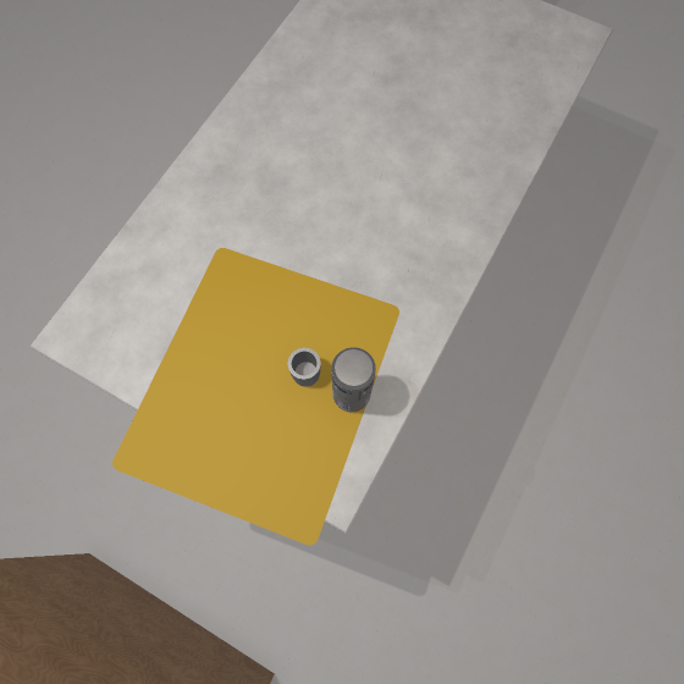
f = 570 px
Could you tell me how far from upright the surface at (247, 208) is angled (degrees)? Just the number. 90
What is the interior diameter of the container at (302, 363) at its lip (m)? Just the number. 0.03
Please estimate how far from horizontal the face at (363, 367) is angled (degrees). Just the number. 0
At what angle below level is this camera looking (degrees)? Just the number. 71
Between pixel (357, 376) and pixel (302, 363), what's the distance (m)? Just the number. 0.16
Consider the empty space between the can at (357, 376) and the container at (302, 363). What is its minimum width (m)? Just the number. 0.02
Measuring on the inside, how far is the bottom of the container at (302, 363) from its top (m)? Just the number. 0.04
